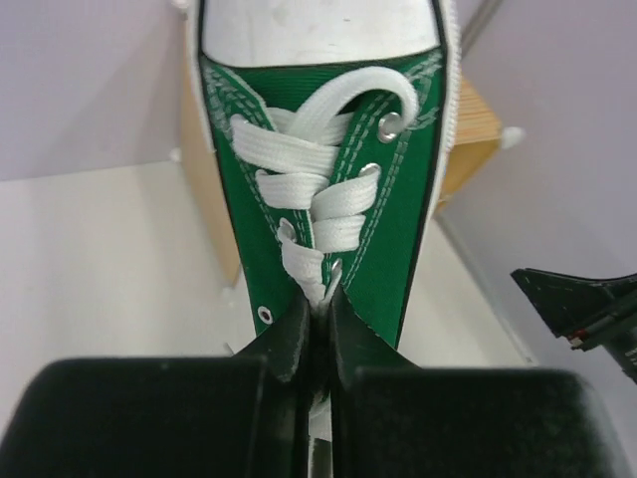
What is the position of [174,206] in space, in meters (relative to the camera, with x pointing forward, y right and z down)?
(0.710, -0.273, -0.062)

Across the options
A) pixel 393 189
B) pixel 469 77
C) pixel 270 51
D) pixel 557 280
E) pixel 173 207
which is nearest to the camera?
pixel 270 51

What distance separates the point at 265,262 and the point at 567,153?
74.5 cm

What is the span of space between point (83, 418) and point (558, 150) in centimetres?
83.3

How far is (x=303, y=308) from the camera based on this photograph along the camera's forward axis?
11.4 centimetres

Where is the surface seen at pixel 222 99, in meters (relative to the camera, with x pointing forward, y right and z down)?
(0.111, -0.029, -0.040)

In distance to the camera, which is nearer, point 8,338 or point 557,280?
point 557,280

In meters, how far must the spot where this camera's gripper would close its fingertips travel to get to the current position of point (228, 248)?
0.435

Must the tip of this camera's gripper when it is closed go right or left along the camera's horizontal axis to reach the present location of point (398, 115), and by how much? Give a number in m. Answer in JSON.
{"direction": "right", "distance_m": 0.023}

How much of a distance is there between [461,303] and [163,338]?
579mm

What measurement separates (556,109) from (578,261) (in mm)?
284

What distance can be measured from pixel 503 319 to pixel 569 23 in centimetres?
57.4

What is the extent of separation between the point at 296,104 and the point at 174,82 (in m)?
0.597

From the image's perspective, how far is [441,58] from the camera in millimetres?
110

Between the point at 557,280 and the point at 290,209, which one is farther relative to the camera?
the point at 557,280

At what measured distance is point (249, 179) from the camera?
12.0 centimetres

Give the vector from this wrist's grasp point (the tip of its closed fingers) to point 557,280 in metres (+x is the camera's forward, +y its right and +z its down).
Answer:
(0.245, 0.239, 0.022)

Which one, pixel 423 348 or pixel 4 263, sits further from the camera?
pixel 423 348

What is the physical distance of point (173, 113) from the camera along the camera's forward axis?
664mm

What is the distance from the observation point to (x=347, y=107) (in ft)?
0.359

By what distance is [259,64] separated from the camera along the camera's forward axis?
10.5cm

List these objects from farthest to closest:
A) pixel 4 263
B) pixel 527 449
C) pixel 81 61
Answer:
pixel 4 263 → pixel 81 61 → pixel 527 449

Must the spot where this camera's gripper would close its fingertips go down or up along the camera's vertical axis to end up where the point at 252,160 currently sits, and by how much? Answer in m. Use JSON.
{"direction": "up", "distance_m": 0.041}

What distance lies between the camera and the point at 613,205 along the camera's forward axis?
66.0cm

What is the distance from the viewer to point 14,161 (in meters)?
0.604

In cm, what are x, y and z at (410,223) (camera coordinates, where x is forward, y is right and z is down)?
(13.8, 3.0, -0.6)

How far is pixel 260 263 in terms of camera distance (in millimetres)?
137
